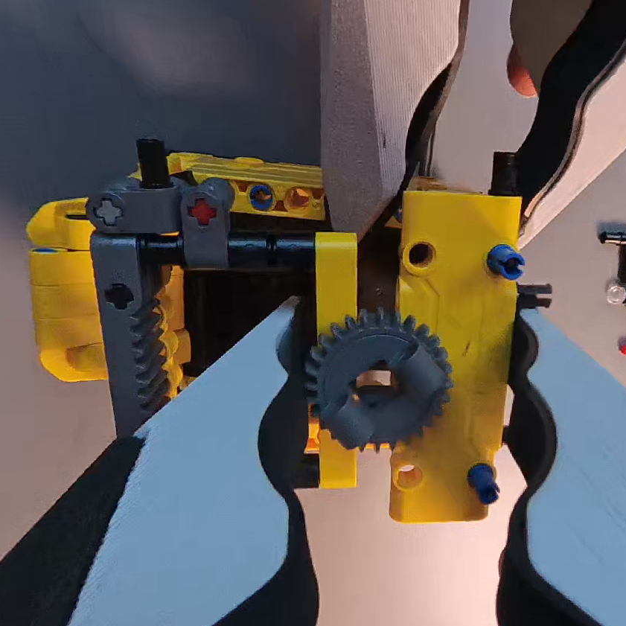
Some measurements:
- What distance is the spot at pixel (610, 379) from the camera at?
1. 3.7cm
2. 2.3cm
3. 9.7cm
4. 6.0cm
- 3. 9.7cm
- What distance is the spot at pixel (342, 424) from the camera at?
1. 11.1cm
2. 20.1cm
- 1. 11.1cm
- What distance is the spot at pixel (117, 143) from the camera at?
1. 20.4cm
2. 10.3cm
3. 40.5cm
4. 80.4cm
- 1. 20.4cm
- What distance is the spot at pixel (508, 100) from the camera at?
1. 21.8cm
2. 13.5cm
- 1. 21.8cm
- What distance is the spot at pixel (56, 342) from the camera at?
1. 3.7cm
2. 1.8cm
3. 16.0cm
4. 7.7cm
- 3. 16.0cm
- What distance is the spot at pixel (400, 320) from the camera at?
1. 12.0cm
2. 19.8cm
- 1. 12.0cm
